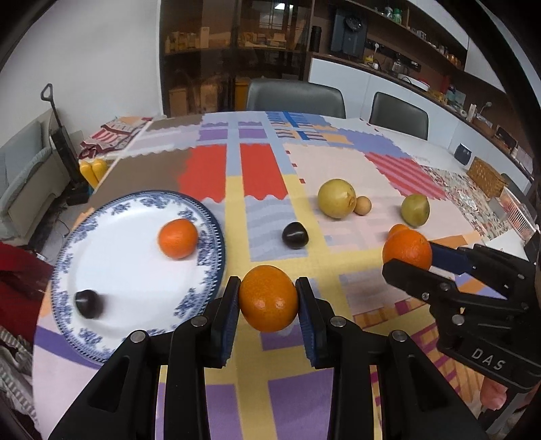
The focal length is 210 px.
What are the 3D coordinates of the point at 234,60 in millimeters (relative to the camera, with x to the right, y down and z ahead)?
(-202, -1006, 921)

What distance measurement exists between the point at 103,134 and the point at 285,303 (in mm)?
1501

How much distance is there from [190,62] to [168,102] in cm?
28.6

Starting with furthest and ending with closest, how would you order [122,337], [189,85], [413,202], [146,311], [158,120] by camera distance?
[189,85]
[158,120]
[413,202]
[146,311]
[122,337]

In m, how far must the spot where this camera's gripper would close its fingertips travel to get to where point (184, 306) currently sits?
0.077

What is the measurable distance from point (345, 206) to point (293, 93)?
22.25 inches

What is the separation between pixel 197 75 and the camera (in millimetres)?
958

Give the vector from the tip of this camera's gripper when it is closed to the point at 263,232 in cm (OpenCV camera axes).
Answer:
(-0.5, -3.3, 10.0)

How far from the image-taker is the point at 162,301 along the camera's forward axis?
158mm

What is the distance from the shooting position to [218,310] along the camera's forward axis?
0.088 metres

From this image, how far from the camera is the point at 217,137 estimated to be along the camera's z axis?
403mm

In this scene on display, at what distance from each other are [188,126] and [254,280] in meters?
0.487

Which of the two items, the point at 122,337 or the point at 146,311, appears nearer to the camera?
the point at 122,337

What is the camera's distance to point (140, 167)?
1.025ft

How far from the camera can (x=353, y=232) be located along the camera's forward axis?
9.56 inches

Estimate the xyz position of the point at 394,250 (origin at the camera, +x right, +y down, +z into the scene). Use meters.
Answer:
(0.089, 0.014, 0.126)

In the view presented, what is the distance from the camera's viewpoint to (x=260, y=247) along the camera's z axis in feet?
0.707

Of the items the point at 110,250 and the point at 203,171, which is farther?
the point at 203,171

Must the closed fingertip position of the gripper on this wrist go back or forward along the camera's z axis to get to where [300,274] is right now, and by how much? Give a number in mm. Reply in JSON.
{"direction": "forward", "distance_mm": 66}

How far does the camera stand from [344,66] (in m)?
0.834

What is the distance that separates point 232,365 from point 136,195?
237 mm

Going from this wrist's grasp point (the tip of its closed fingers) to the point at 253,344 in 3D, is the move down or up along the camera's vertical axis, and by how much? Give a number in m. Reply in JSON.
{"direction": "down", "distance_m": 0.056}

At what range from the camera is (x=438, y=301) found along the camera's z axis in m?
0.078

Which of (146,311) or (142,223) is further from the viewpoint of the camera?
(142,223)

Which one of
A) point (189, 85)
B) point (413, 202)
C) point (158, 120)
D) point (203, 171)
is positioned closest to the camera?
point (413, 202)

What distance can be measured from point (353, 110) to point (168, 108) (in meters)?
1.124

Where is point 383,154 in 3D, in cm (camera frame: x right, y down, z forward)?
(28.7, -18.9, 43.8)
